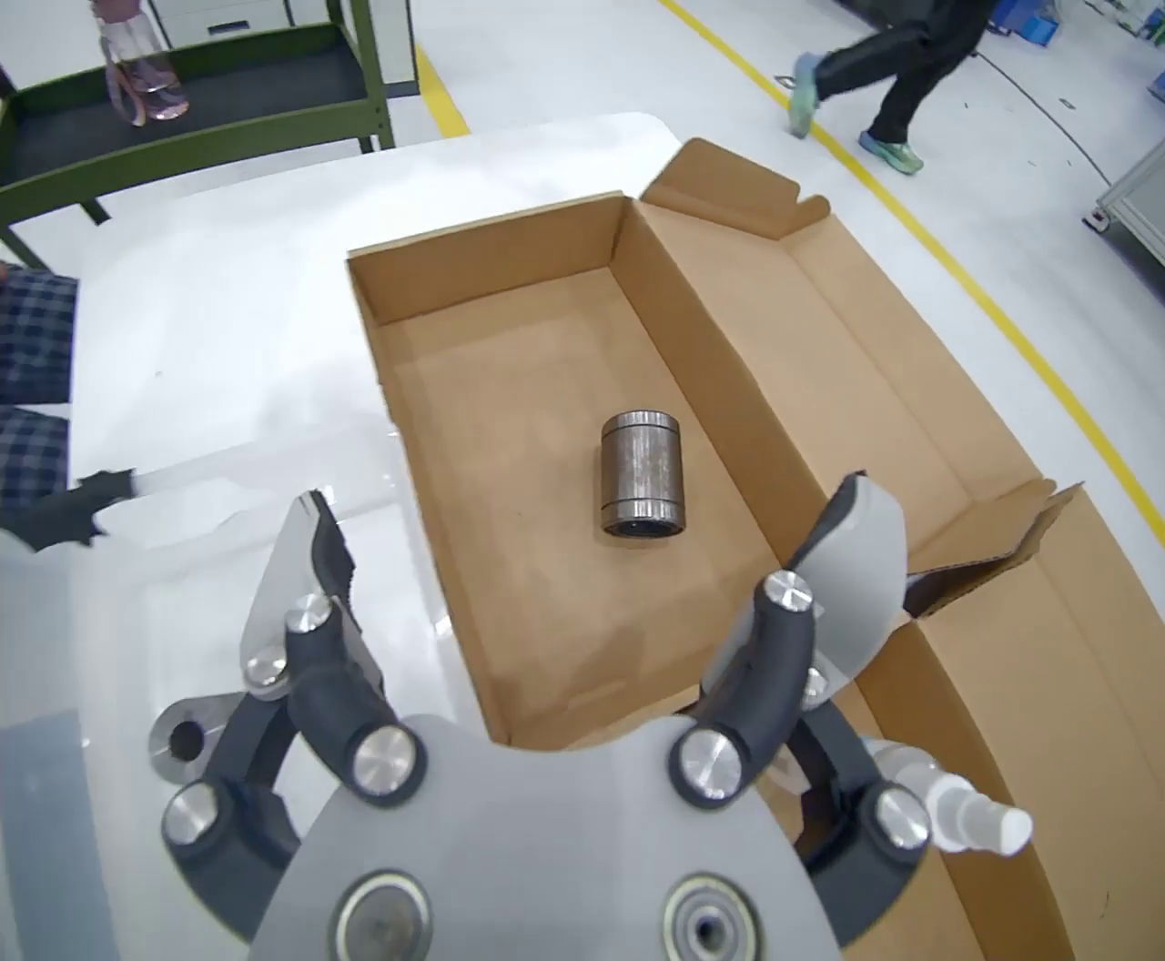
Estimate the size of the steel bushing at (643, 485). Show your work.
Physical size ~ 8.1 cm
Endpoints: (643, 409), (643, 538)
Size in the image = 538 - 409 = 129 px
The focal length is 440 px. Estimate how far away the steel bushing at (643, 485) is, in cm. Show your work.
Distance from the camera = focal length * physical size / size in the image = 440 * 8.1 / 129 = 27.6 cm
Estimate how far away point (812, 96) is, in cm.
156.6
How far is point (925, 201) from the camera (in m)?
1.58
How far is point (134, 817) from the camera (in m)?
0.21
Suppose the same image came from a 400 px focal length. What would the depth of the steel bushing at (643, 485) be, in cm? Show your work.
Distance from the camera = focal length * physical size / size in the image = 400 * 8.1 / 129 = 25.1 cm
